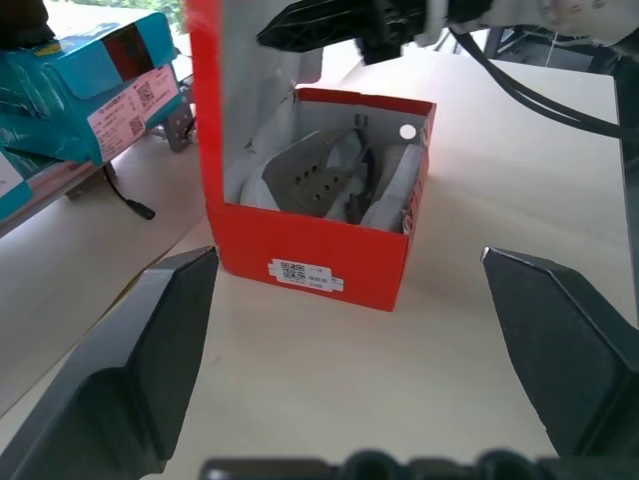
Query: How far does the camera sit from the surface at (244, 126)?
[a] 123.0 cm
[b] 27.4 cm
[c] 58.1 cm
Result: b
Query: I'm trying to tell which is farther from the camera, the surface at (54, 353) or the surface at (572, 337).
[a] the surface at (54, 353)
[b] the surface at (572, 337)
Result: a
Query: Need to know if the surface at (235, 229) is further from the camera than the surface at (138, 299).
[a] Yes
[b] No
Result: a
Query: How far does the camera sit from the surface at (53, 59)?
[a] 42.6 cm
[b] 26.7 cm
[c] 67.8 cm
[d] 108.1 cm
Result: b
